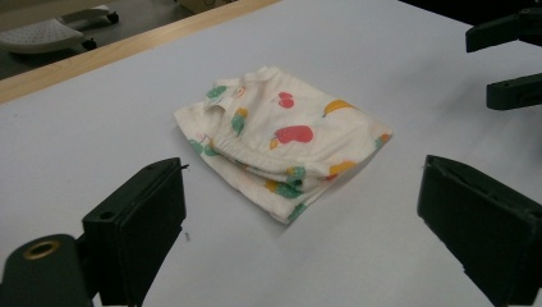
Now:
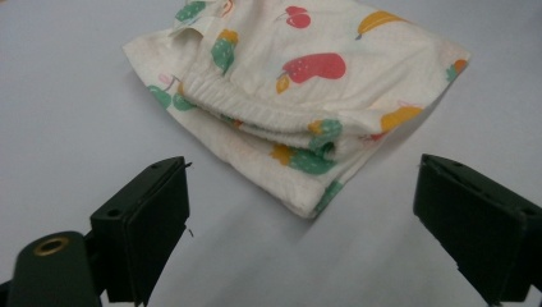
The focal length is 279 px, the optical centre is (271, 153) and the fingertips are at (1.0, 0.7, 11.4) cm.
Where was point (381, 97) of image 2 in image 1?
[333, 155]
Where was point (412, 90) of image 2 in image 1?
[352, 151]
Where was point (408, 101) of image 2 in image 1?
[349, 158]
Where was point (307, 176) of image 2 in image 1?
[285, 199]
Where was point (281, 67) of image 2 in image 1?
[273, 132]
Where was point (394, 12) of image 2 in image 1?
[348, 100]
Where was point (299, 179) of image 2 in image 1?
[280, 200]
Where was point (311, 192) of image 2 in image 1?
[286, 208]
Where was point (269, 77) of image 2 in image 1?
[265, 139]
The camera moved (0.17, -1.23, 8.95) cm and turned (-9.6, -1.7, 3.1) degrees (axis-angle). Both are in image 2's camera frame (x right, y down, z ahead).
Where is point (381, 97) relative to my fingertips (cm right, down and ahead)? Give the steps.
Same point in image 1: (333, 155)
Lens distortion: small
Corrected for the turn = (333, 155) rotated by (9.6, 1.7, -3.1) degrees = (341, 104)
Disparity in x = 341 - 381 = -40 px
Pixels from centre = 341 - 271 = 70 px
Depth = (focal length × move right - pixels from centre × move ahead) / disparity = (279 × 0.17 - 70 × 8.95) / (-40) = (47.43 - 626.5) / (-40) = -579.07 / (-40) = 14.5 cm
Right of the camera = (x - centre x) × depth / focal length = (381 - 271) × 14.5 / 279 = 5.7 cm
Down from the camera = (y - centre y) × depth / focal length = (97 - 153) × 14.5 / 279 = -2.9 cm
Offset = (right, down, depth) - fingertips = (5.7, -2.9, 14.5) - (1.0, 0.7, 11.4) = (4.7, -3.6, 3.1) cm
Between the fingers? no
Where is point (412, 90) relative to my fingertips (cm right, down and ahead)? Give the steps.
Same point in image 1: (352, 151)
Lens distortion: small
Corrected for the turn = (352, 151) rotated by (9.6, 1.7, -3.1) degrees = (361, 99)
Disparity in x = 361 - 412 = -51 px
Pixels from centre = 361 - 271 = 90 px
Depth = (focal length × move right - pixels from centre × move ahead) / disparity = (279 × 0.17 - 90 × 8.95) / (-51) = (47.43 - 805.5) / (-51) = -758.07 / (-51) = 14.9 cm
Right of the camera = (x - centre x) × depth / focal length = (412 - 271) × 14.9 / 279 = 7.5 cm
Down from the camera = (y - centre y) × depth / focal length = (90 - 153) × 14.9 / 279 = -3.4 cm
Offset = (right, down, depth) - fingertips = (7.5, -3.4, 14.9) - (1.0, 0.7, 11.4) = (6.5, -4.1, 3.5) cm
Between the fingers? no
